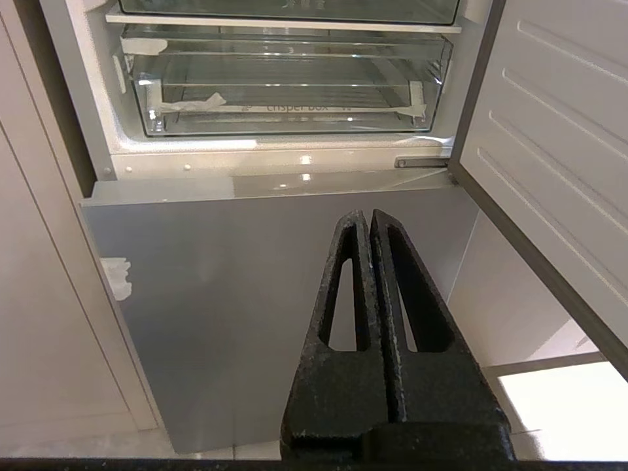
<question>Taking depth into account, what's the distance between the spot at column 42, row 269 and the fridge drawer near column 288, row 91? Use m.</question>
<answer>approximately 0.519 metres</answer>
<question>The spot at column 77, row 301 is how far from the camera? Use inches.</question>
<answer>approximately 31.2 inches</answer>
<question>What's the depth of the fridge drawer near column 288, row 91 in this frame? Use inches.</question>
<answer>approximately 24.5 inches</answer>
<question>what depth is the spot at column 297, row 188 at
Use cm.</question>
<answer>approximately 62.7 centimetres</answer>
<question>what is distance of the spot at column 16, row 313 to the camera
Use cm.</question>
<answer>approximately 78.8 centimetres</answer>
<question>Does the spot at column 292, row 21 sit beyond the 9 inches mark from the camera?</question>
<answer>yes</answer>
